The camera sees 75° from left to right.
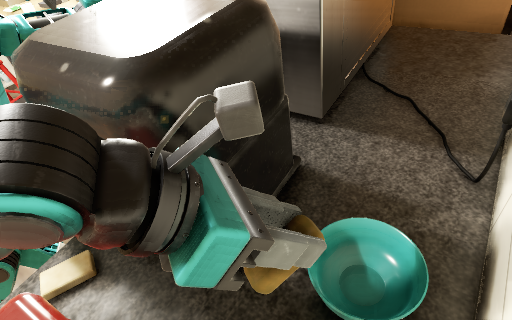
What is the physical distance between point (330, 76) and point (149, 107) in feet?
1.461

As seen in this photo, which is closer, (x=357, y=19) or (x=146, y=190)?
(x=146, y=190)

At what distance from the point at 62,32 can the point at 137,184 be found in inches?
11.67

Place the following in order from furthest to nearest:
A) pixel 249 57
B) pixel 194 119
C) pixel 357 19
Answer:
1. pixel 357 19
2. pixel 249 57
3. pixel 194 119

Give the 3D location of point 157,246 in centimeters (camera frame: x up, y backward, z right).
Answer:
(-5.1, -19.5, -5.8)

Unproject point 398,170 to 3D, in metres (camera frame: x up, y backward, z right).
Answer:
(-0.018, -0.571, 0.245)

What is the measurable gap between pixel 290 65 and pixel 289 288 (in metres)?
0.405

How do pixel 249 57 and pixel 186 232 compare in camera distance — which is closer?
pixel 186 232

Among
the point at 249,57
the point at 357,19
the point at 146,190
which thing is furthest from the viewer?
the point at 357,19

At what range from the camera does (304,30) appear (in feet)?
1.893

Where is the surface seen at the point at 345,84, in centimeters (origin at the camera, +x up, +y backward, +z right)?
(17.0, -74.9, 20.2)

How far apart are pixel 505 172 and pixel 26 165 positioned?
0.603 m

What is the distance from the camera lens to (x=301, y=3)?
1.800ft

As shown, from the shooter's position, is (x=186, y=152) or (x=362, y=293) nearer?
(x=186, y=152)

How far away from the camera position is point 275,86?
0.435 metres

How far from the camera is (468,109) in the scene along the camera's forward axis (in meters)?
0.664

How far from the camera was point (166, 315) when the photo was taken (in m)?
0.440

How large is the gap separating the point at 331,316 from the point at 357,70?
582mm

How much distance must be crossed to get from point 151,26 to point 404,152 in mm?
471

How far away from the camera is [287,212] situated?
310 millimetres

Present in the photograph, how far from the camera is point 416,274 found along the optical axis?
0.393m

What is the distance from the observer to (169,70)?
0.980 ft

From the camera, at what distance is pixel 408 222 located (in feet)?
1.619
